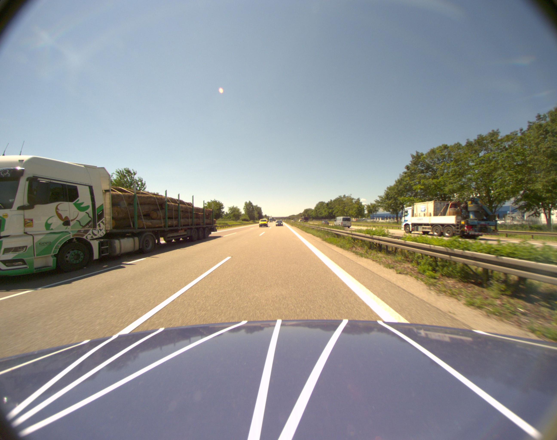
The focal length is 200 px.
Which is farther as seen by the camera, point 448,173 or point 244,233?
point 448,173

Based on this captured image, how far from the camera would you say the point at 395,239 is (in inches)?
318

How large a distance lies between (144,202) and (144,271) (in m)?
5.45

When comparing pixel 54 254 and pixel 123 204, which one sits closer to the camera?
pixel 54 254

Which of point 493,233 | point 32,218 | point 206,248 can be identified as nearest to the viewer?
point 32,218

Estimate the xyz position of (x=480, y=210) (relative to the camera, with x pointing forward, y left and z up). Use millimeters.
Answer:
(16213, -16668, 949)

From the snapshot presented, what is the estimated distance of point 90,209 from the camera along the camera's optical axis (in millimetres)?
7238

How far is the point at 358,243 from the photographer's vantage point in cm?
1078

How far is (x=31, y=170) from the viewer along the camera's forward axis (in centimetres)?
575

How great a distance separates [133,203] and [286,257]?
8.24 m

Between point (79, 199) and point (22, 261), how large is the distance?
2355mm

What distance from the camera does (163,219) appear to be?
11.8 meters

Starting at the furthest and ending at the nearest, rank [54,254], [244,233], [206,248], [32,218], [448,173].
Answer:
[448,173]
[244,233]
[206,248]
[54,254]
[32,218]

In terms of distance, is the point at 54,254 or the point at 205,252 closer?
the point at 54,254

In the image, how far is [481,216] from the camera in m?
15.4

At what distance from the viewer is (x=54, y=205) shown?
232 inches

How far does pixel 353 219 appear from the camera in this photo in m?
35.4

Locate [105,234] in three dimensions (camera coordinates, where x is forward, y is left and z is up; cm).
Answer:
(783, 697, -51)

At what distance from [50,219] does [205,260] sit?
4896mm

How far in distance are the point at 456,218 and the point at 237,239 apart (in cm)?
1983

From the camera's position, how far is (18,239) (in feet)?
17.9

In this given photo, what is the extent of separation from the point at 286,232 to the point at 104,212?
1849cm

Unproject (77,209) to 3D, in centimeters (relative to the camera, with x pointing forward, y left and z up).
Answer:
(679, 702, 44)
